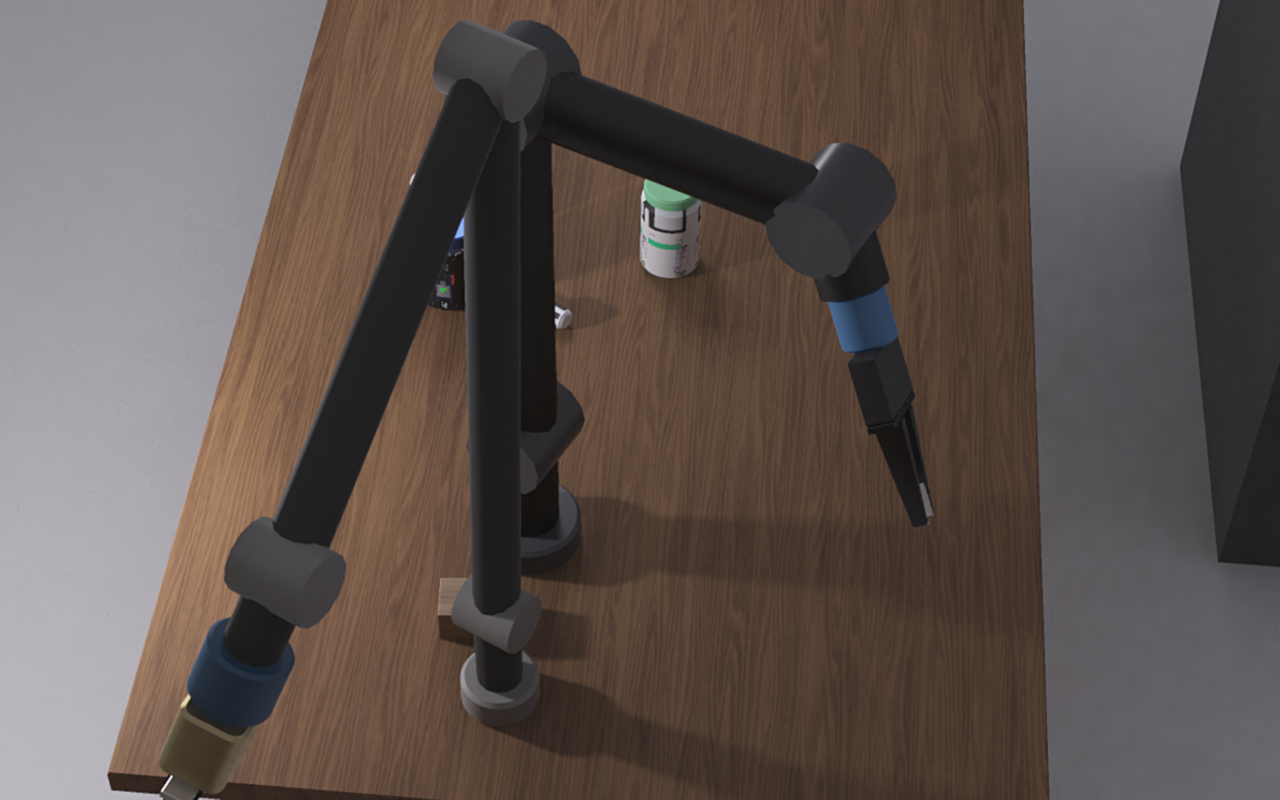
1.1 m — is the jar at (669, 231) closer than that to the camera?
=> No.
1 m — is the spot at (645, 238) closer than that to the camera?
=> No.
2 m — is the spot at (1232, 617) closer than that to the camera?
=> No.
